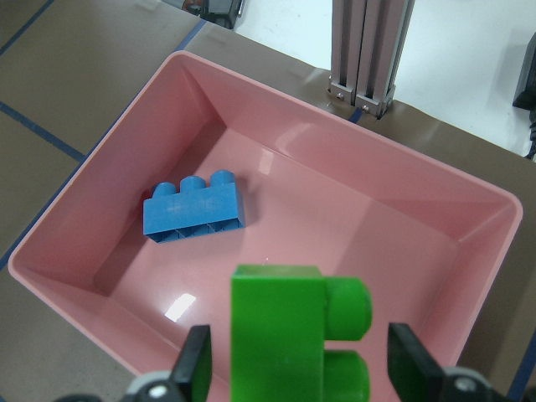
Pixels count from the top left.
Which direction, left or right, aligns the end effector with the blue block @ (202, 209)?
left
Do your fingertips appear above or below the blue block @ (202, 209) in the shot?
below
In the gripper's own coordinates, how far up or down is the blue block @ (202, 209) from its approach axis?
up by 2.9 cm
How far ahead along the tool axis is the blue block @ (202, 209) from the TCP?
21.2 cm
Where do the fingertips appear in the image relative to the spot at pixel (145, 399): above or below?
above
